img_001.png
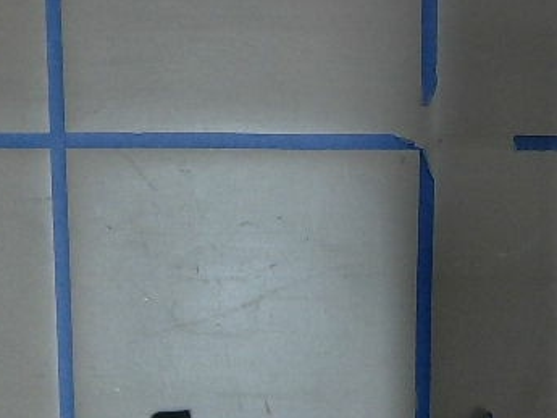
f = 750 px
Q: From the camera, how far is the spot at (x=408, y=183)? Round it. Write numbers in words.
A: forty-eight centimetres
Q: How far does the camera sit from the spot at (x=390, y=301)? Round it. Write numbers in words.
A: fifty centimetres
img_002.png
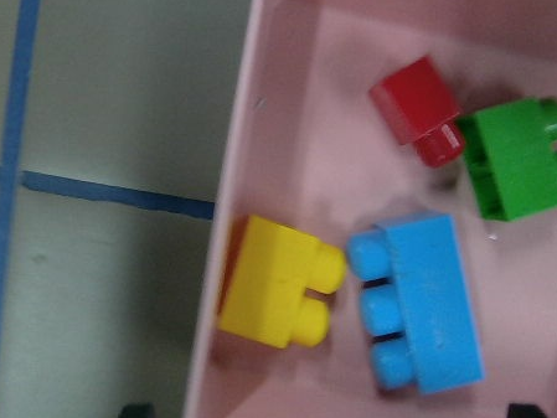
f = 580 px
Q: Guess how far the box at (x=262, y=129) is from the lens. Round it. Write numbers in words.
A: thirty-three centimetres
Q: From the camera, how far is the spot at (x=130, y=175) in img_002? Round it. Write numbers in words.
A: thirty-three centimetres
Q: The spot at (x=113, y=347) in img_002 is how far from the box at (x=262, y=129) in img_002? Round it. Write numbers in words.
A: fifteen centimetres
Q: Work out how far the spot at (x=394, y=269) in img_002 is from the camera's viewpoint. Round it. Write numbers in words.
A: thirty-one centimetres
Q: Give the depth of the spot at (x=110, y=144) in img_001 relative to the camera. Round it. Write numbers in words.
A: fifty centimetres
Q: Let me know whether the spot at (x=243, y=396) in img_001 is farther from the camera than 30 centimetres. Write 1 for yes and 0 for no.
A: 1
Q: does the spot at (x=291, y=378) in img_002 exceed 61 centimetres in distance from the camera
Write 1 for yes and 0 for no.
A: 0
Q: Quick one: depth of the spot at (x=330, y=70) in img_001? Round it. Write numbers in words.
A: forty-seven centimetres
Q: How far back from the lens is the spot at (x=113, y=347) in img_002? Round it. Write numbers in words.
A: thirty-three centimetres
